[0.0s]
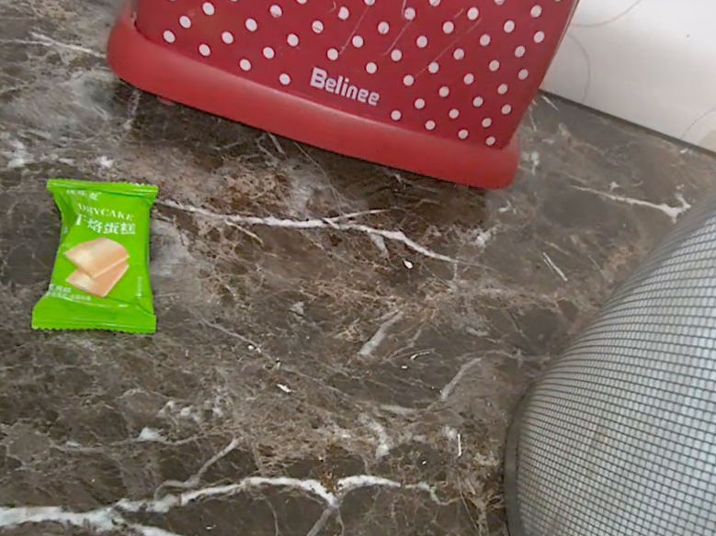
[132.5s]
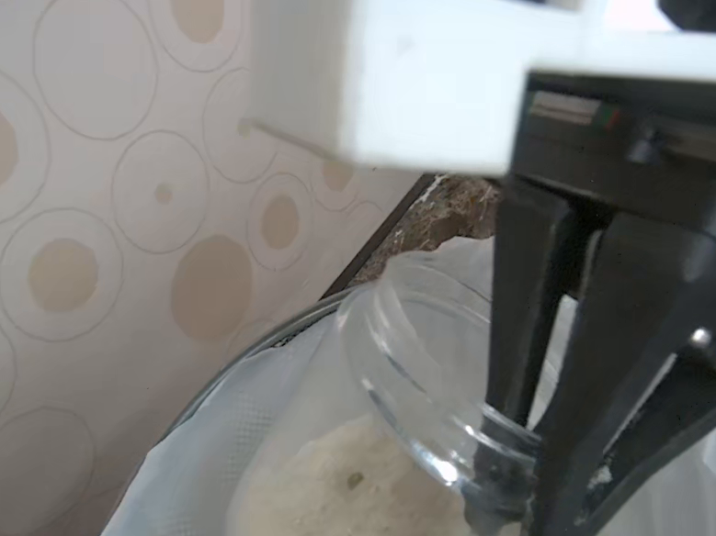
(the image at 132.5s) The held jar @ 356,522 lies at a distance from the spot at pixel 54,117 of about 45 cm.
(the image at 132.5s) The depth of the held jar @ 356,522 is 16 cm.
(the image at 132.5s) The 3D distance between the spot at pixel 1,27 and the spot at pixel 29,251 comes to 15 cm.
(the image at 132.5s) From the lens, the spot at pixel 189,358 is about 65 cm away.
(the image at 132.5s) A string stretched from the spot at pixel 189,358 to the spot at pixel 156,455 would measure 40 cm.
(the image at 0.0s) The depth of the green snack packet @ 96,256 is 33 cm.
